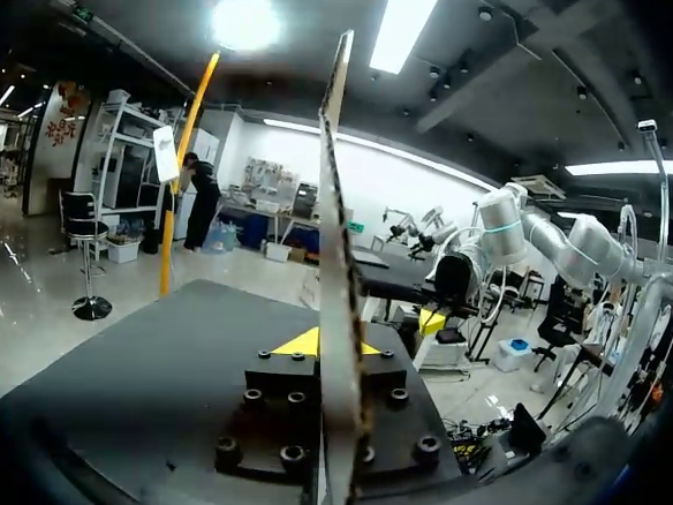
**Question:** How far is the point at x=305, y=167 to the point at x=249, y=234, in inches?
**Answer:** 69.1 inches

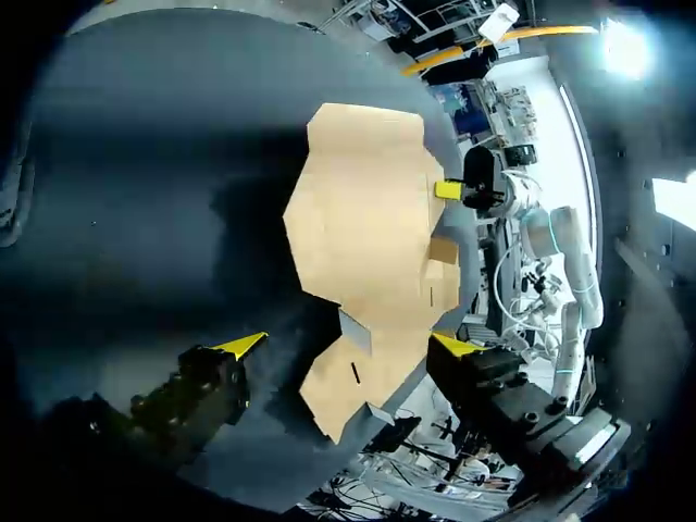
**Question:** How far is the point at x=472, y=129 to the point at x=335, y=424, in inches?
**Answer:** 180.6 inches

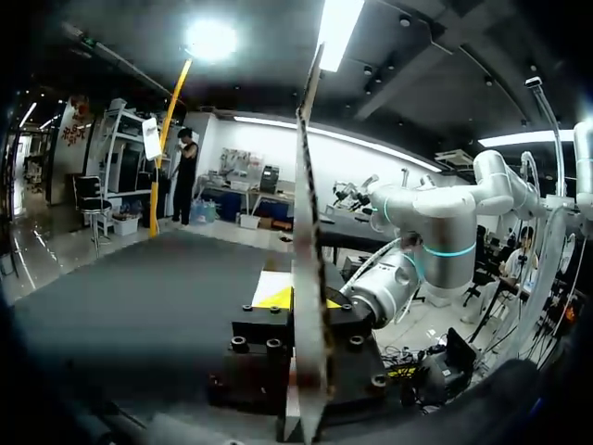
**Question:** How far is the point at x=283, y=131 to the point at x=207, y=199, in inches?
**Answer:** 100.7 inches

